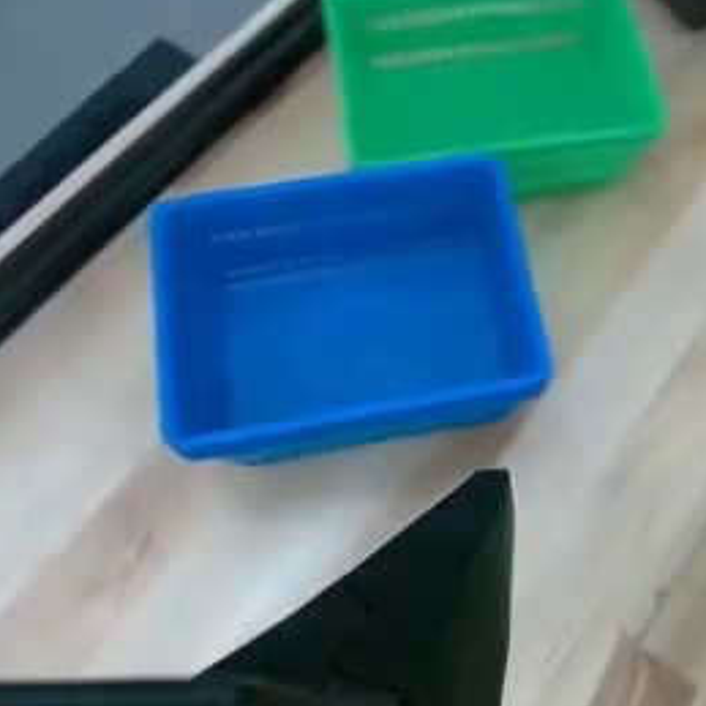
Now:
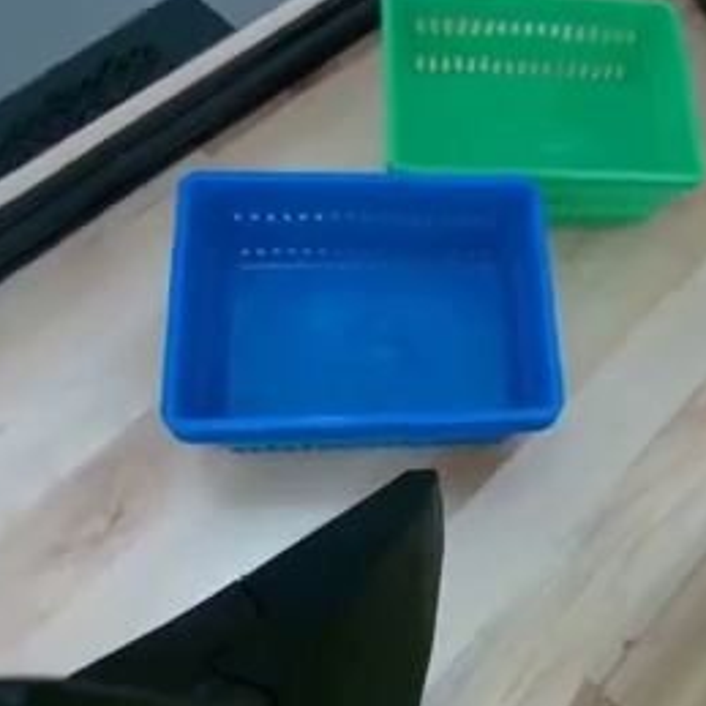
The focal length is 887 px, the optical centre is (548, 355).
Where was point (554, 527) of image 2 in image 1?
[571, 492]
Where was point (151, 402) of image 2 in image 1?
[154, 427]
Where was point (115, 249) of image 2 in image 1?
[113, 288]
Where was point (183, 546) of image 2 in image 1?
[212, 562]
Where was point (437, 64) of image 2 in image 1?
[390, 59]
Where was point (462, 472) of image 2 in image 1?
[474, 450]
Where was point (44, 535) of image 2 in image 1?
[80, 571]
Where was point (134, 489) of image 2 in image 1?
[158, 515]
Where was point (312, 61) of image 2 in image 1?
[271, 79]
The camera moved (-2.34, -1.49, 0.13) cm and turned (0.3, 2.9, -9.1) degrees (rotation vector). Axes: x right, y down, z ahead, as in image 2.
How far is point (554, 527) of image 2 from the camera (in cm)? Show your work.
Same point in image 1: (571, 492)
Lens distortion: small
Corrected for the turn = (571, 492) rotated by (-0.3, -2.9, 9.1) degrees = (504, 495)
Shift in x = 504 - 554 = -50 px
Pixels from centre = 504 - 548 = -44 px
Depth = (focal length × move right - pixels from centre × move ahead) / shift = (887 × (-2.34) - (-44) × 0.13) / (-50) = (-2075.58 - (-5.72)) / (-50) = -2069.86 / (-50) = 41.4 cm
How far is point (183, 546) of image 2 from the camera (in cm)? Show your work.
Same point in image 1: (212, 562)
Lens distortion: small
Corrected for the turn = (212, 562) rotated by (-0.3, -2.9, 9.1) degrees = (130, 511)
Shift in x = 130 - 183 = -53 px
Pixels from centre = 130 - 548 = -418 px
Depth = (focal length × move right - pixels from centre × move ahead) / shift = (887 × (-2.34) - (-418) × 0.13) / (-53) = (-2075.58 - (-54.34)) / (-53) = -2021.24 / (-53) = 38.1 cm
